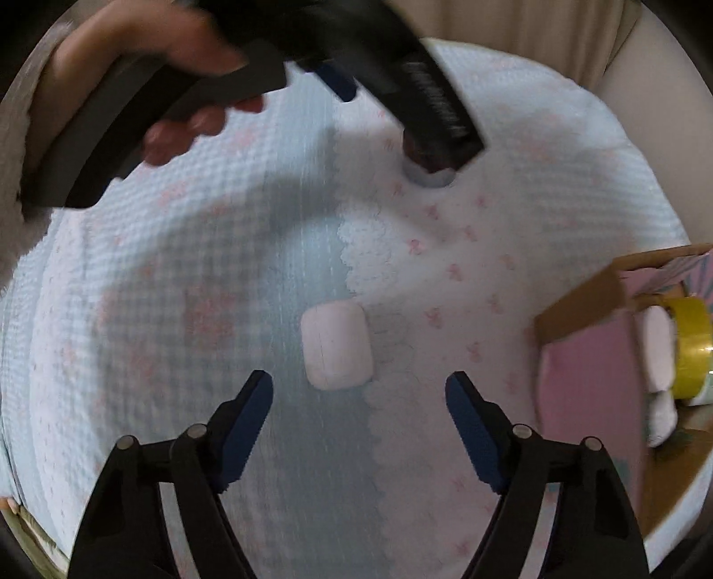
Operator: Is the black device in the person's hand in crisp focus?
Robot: No, it's blurry
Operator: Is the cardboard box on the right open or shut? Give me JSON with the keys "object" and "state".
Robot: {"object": "cardboard box", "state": "open"}
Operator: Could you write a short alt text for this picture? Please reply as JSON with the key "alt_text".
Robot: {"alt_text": "A small white rounded object lies on pale blue and white patterned fabric between two dark gripper fingers, with a hand holding a black device above and a cardboard box to the right."}
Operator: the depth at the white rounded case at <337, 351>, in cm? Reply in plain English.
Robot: Its depth is about 18.2 cm.
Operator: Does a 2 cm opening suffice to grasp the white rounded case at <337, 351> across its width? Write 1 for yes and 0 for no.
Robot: 0
